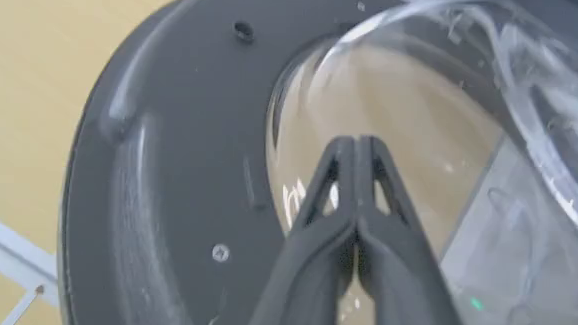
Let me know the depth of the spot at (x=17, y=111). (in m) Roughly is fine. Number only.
0.97
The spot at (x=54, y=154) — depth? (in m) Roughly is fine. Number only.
0.97
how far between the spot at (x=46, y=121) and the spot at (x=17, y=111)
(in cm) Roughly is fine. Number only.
5
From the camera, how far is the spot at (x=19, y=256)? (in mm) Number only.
956
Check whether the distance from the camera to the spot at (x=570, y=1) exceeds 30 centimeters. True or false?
true
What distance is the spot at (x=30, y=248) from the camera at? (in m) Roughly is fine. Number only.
0.96
